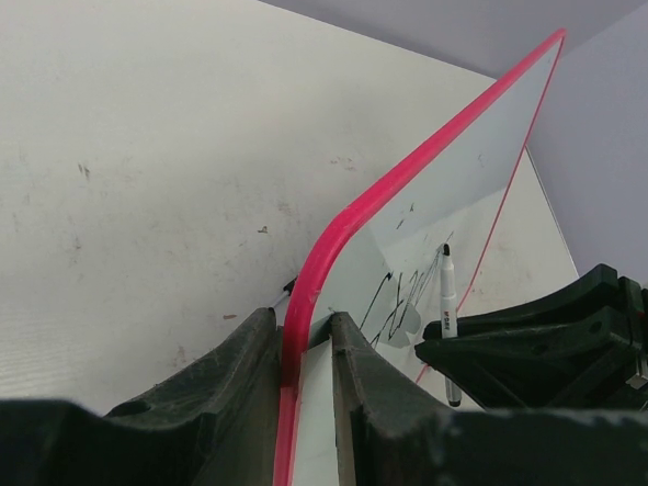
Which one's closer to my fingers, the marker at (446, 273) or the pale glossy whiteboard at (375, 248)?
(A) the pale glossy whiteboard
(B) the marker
A

